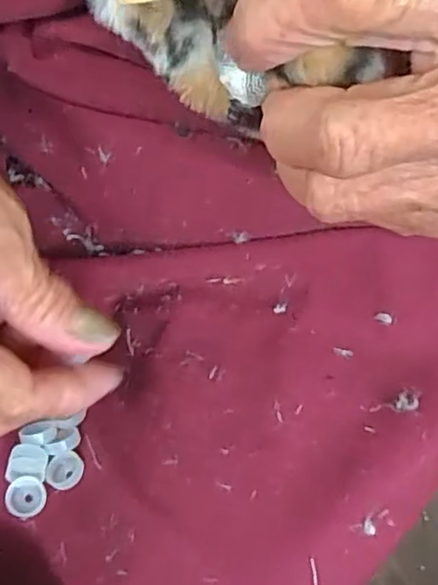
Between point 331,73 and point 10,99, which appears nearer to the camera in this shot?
point 331,73

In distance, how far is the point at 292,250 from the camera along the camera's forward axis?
0.25 meters

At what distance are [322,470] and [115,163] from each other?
14.2 cm

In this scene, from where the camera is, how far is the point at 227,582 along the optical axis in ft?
0.68

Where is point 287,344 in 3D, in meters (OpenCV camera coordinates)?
(0.027, 0.021, 0.251)

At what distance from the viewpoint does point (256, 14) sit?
146 millimetres

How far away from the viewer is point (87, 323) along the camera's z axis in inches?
8.09

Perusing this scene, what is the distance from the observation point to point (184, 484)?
8.84 inches

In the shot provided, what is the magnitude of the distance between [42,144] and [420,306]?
16.7cm

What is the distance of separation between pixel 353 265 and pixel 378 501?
0.288 feet

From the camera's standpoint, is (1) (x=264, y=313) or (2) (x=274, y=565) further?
(1) (x=264, y=313)

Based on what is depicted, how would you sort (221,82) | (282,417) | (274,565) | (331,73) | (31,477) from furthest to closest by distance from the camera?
(31,477) → (282,417) → (274,565) → (221,82) → (331,73)

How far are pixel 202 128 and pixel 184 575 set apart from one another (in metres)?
0.16

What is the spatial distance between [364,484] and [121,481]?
91mm

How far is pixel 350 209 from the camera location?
16.7 centimetres

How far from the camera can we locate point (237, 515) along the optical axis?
0.714ft

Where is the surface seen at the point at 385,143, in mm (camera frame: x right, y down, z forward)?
(37, -33, 144)

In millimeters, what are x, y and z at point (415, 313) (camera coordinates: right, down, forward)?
(76, 9, 251)

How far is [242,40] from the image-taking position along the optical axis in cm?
15.3

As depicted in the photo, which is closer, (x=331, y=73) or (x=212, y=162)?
(x=331, y=73)

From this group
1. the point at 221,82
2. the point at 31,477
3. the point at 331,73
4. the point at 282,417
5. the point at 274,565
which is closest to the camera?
the point at 331,73

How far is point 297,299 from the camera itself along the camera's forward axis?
25.8 centimetres

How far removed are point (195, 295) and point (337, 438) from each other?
8.2 cm
